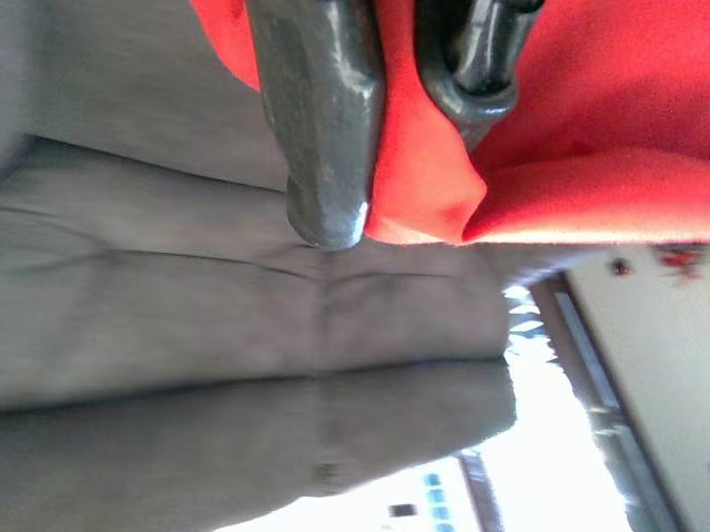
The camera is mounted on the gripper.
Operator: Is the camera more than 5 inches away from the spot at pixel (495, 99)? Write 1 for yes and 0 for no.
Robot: 0
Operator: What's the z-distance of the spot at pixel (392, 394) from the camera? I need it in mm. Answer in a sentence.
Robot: The distance from the camera to the spot at pixel (392, 394) is 882 millimeters.
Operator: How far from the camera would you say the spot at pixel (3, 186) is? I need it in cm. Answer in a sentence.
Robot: The depth of the spot at pixel (3, 186) is 49.9 centimeters.
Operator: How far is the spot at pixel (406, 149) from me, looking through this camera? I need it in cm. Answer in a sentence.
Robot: Looking through the camera, the spot at pixel (406, 149) is about 6.0 centimeters away.
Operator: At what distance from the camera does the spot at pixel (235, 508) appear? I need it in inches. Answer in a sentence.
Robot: The distance from the camera to the spot at pixel (235, 508) is 24.8 inches.
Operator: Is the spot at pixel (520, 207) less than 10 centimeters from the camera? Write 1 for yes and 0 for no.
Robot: 1
